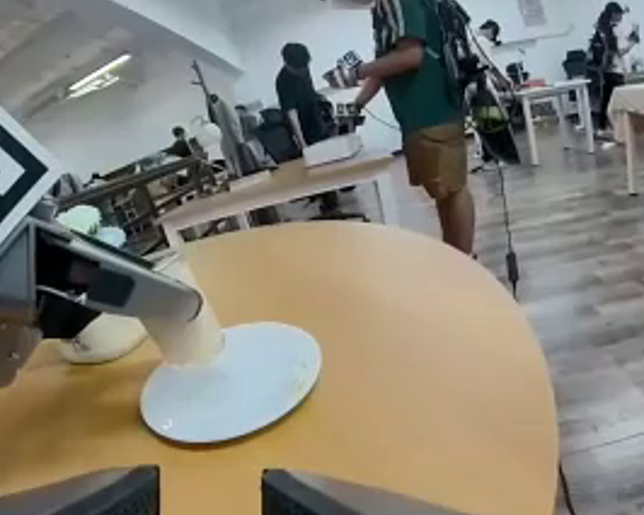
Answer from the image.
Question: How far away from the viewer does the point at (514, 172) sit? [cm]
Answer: Around 381.4 cm.

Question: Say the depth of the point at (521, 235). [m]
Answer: Roughly 2.349 m from the viewpoint.

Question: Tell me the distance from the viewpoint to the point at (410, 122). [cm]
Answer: Close to 160.6 cm.

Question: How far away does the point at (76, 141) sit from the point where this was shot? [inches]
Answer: Around 191.1 in.

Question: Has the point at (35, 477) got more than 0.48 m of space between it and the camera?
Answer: no

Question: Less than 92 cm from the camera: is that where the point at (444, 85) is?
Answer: no

